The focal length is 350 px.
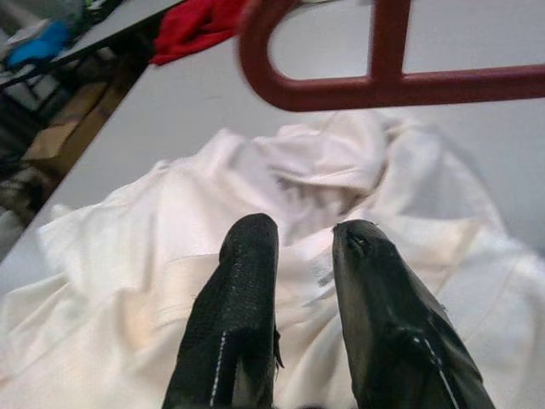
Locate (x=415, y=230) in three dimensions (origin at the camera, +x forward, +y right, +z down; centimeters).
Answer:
(18.6, 7.6, 1.3)

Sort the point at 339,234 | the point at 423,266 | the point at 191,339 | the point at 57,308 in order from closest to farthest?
the point at 191,339 < the point at 339,234 < the point at 423,266 < the point at 57,308

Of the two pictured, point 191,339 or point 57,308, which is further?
point 57,308

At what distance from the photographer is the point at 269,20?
75 mm

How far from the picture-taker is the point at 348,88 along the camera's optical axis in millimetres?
83

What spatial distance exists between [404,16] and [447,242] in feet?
0.427

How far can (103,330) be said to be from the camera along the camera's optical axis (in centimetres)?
16.6

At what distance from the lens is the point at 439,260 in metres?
0.169

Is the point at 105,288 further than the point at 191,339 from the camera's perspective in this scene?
Yes

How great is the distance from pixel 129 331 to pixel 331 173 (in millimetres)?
142

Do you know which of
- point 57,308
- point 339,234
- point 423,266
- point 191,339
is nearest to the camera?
point 191,339

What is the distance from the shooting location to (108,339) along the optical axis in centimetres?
16.1

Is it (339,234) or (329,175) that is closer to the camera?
(339,234)

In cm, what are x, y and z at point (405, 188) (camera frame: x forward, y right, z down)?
(19.9, 7.5, -1.1)

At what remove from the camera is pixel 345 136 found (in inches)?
9.69

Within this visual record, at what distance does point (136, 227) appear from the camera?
228 millimetres

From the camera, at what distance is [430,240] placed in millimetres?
179

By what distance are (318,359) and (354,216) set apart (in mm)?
92

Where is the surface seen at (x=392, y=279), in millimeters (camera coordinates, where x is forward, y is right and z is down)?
(67, 23, 14)

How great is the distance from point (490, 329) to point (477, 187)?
0.132 m

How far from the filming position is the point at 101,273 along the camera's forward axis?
0.220m

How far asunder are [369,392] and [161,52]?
28.84 inches

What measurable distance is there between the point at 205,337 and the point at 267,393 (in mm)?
16
